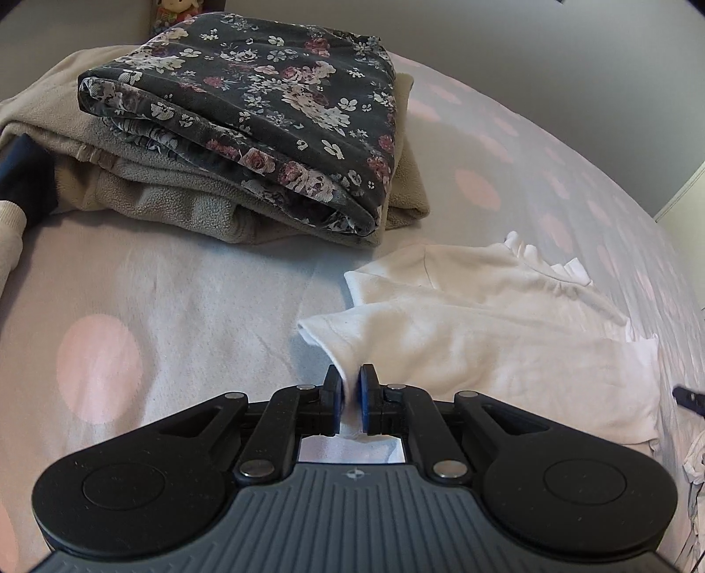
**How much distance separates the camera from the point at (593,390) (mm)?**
278 mm.

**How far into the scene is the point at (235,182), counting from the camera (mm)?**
I'd estimate 180 mm.

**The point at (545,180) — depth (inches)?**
19.8 in from the camera.

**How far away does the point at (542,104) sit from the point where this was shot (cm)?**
I'd estimate 100.3 cm.

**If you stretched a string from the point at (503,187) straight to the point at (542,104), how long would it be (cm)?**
Around 100.3 cm.

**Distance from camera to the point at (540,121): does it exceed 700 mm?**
Yes

